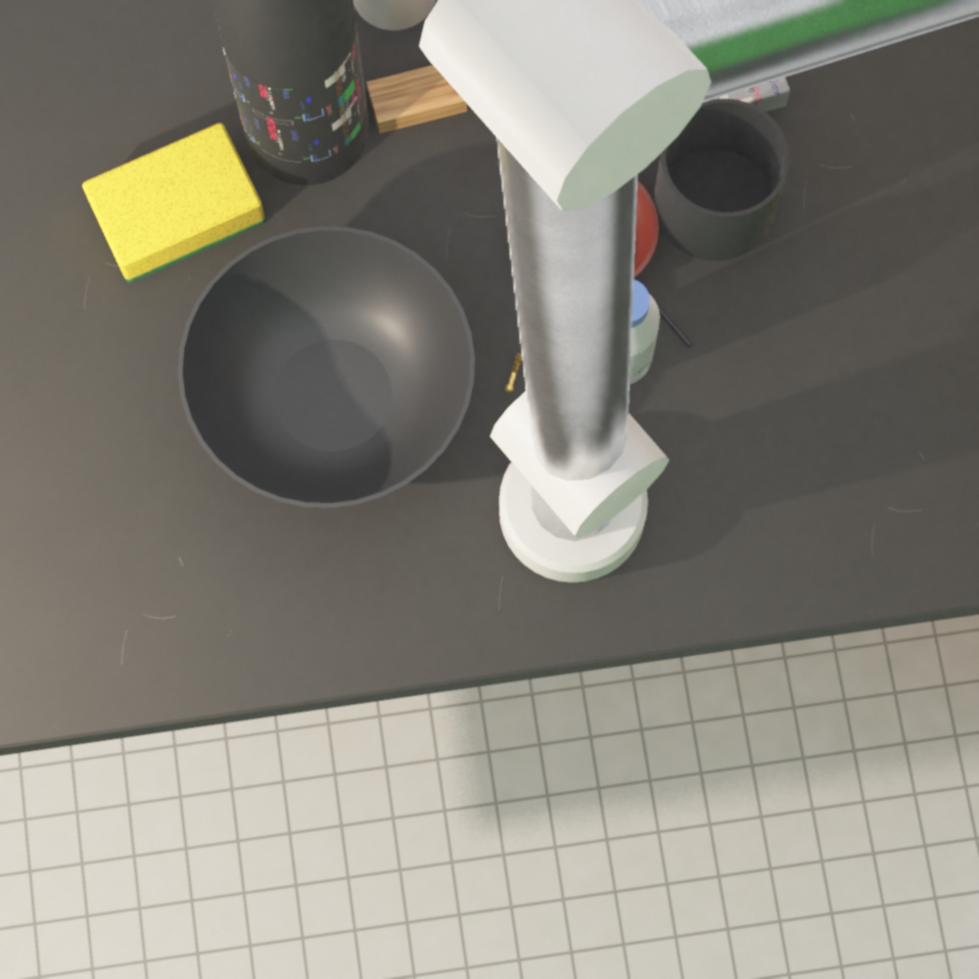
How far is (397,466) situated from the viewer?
1561 millimetres

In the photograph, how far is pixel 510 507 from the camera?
154.4 centimetres

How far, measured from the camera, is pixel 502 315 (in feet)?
5.307

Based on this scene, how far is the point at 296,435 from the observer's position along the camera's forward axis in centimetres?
159.1

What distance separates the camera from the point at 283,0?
140.3 centimetres

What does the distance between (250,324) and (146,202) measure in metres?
0.113

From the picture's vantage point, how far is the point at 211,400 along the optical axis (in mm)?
1565

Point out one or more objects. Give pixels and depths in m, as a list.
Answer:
- sponge (174,203): 1.604 m

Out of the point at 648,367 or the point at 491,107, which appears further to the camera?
the point at 648,367

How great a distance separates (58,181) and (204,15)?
0.534 feet

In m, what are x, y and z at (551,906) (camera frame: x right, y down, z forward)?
(0.060, 0.400, 2.234)

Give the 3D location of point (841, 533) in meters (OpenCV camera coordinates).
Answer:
(0.238, 0.029, 1.575)

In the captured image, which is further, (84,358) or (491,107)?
(84,358)

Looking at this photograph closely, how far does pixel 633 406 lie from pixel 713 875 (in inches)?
30.74

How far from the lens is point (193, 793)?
7.431ft

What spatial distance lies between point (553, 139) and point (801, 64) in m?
0.120

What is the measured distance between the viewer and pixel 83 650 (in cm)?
155.5
